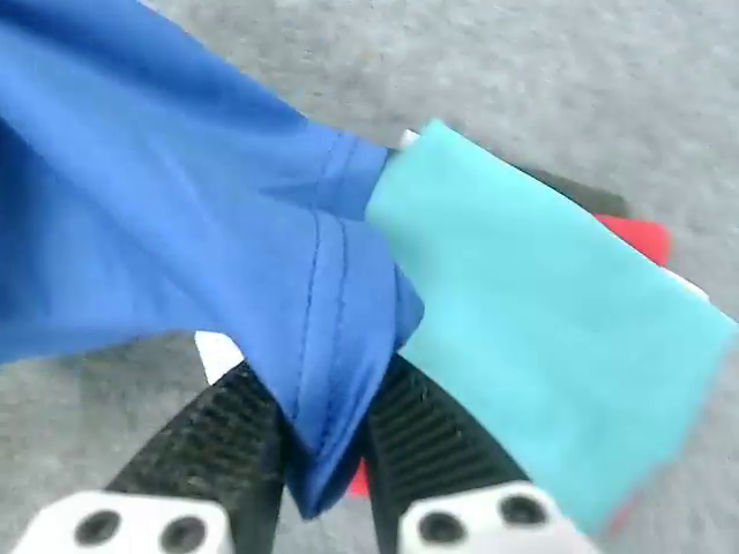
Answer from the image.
[INFO] Euclidean pixel (218, 402)–the teal shirt at (543, 346): 16.2 cm
[INFO] depth at the teal shirt at (543, 346): 22.5 cm
[INFO] pixel (435, 530) camera range: 7.7 cm
[INFO] distance from pixel (91, 357) to pixel (305, 457): 19.9 cm
[INFO] measured depth of pixel (91, 357): 26.5 cm
[INFO] pixel (435, 530)–pixel (378, 177) distance: 19.3 cm
